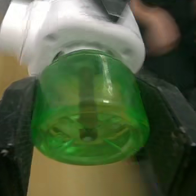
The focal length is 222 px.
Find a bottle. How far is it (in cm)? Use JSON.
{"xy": [87, 110], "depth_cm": 7.4}
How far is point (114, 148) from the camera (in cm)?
8.8
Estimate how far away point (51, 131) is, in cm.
8.1
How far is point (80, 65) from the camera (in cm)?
8.7
